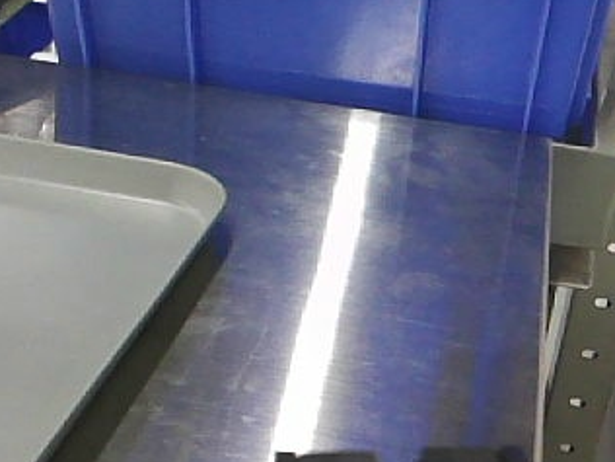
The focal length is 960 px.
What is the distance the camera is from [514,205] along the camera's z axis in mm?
460

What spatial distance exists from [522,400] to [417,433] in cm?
4.2

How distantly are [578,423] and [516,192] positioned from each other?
37.6 cm

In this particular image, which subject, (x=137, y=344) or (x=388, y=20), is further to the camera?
(x=388, y=20)

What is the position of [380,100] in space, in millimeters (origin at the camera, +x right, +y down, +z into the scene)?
(43, -76, 560)

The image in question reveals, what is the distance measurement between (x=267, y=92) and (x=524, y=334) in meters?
0.27

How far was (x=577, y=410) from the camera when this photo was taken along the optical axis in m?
0.77

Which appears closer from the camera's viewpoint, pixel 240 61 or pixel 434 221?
pixel 434 221

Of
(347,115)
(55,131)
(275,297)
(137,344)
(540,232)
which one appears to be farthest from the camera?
(347,115)

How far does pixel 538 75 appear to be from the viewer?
1.720 ft

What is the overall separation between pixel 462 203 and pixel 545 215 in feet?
0.13

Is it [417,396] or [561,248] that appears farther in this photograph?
[561,248]

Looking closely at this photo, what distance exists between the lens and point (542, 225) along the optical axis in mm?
443

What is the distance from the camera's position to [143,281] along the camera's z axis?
0.38 m

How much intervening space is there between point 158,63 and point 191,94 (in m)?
0.05

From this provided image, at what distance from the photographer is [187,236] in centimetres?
41.4

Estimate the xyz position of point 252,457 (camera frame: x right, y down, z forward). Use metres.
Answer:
(-0.017, 0.072, 0.306)

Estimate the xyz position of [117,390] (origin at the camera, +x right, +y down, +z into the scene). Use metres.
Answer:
(-0.063, 0.054, 0.328)

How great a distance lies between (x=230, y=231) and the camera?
0.42 meters

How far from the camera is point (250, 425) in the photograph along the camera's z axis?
12.50 inches

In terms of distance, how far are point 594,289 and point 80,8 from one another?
41.4 cm

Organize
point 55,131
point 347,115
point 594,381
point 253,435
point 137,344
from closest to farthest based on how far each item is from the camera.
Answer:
point 253,435, point 137,344, point 55,131, point 347,115, point 594,381

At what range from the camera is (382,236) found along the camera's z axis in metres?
0.43
